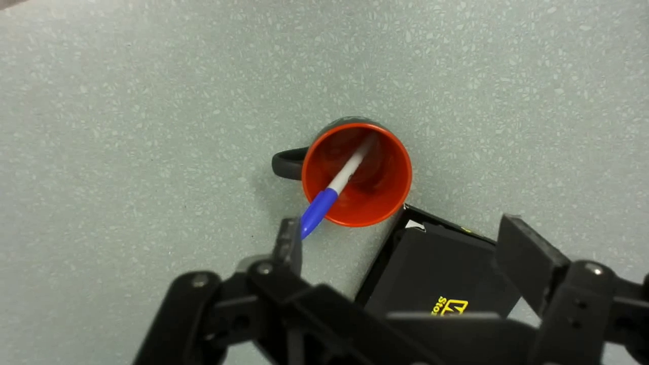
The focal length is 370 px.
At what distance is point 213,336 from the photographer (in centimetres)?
10.6

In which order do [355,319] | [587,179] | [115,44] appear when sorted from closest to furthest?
[355,319] → [115,44] → [587,179]

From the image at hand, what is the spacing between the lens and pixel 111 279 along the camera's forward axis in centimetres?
44.3

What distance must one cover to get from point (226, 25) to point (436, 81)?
0.673 ft

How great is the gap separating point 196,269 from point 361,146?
9.68 inches

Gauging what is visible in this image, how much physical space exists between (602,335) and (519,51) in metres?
0.332

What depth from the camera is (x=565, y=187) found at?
39.0cm

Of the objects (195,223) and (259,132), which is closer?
(259,132)

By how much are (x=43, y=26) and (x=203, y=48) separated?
150 mm

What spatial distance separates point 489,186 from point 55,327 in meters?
0.548

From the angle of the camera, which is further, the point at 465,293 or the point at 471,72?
the point at 465,293

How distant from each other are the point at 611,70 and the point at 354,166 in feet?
0.858

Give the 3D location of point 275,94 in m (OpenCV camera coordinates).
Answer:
(-0.050, -0.088, 0.367)

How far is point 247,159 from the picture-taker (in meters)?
0.390

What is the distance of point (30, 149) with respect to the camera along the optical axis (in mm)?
391

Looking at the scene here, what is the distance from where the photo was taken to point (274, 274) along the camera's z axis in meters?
0.113

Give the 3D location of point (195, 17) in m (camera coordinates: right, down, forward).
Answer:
(-0.121, -0.154, 0.345)

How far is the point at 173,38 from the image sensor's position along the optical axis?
13.85 inches

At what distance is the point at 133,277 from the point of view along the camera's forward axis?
441 millimetres

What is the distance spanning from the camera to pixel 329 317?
87mm

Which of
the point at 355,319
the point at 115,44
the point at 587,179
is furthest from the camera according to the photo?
the point at 587,179

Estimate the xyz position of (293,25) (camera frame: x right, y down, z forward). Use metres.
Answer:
(-0.030, -0.147, 0.345)
